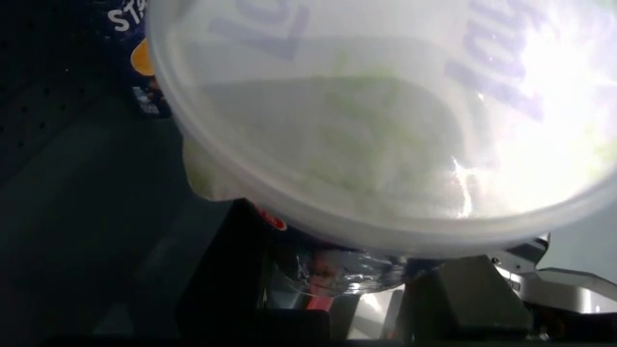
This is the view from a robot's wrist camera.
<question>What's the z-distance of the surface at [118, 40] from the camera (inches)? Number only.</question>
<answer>9.4</answer>
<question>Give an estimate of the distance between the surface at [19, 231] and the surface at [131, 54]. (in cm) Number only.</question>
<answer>17.4</answer>
